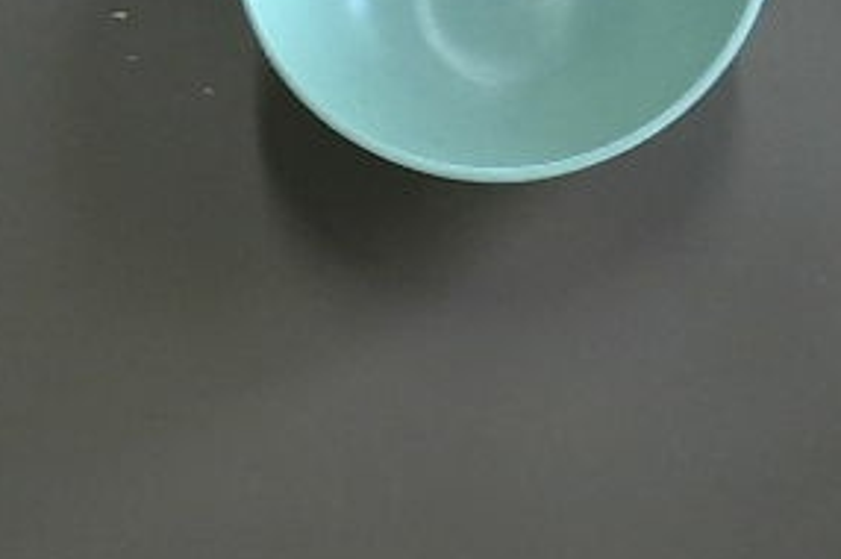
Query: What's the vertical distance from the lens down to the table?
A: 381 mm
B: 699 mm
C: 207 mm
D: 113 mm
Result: A: 381 mm
